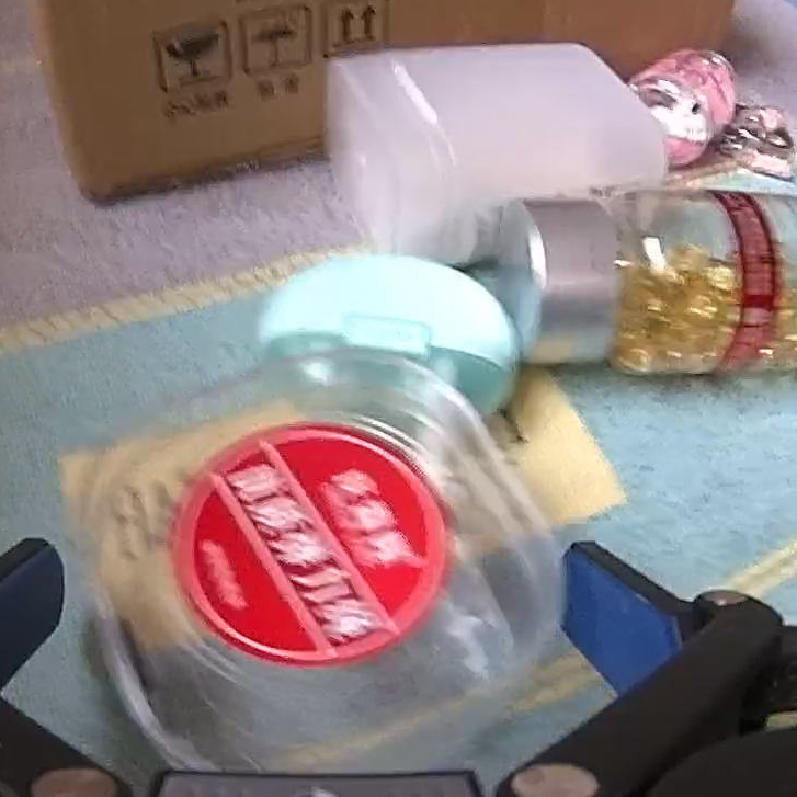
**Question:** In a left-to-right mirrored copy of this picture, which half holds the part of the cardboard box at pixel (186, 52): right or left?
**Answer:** Right.

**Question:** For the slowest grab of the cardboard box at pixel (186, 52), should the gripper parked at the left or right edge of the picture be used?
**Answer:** Right.

